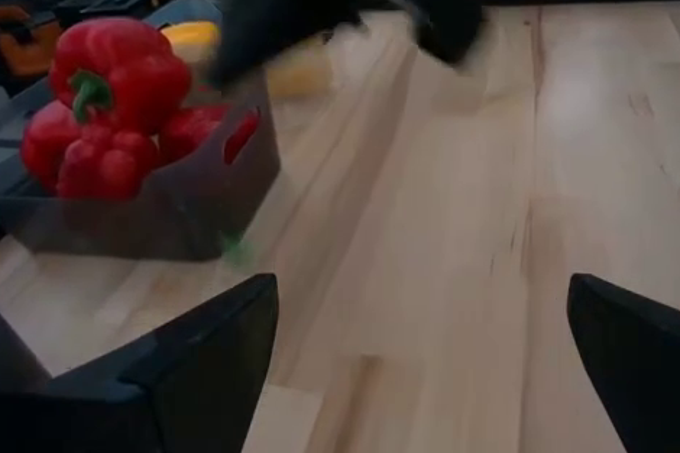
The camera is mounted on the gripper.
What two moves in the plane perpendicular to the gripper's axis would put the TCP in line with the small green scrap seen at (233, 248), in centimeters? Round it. Left 12 centimeters, down 7 centimeters
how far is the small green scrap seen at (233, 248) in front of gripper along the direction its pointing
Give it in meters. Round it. About 0.20 meters
